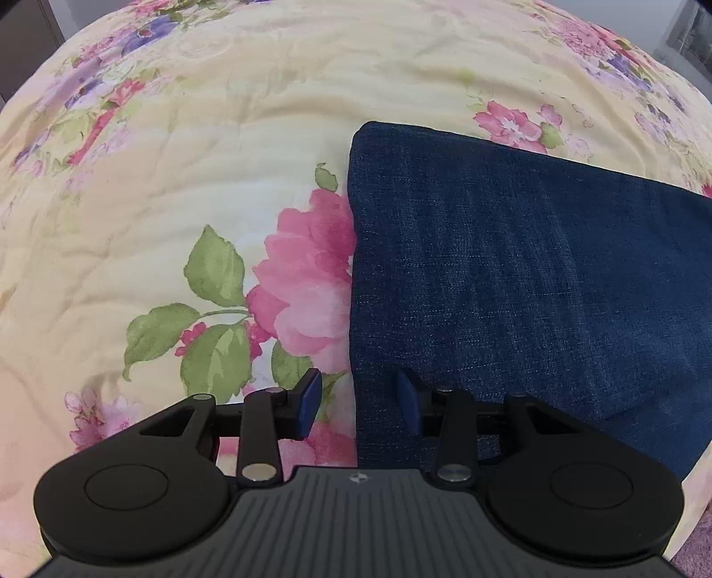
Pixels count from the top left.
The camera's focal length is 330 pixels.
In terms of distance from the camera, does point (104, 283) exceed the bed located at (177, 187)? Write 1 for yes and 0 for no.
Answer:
0
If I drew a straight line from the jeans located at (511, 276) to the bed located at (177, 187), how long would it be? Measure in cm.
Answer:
Estimated: 22.4cm.
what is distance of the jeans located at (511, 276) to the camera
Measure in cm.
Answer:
Roughly 17.8cm.
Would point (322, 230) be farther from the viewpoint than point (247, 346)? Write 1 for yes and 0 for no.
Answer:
1
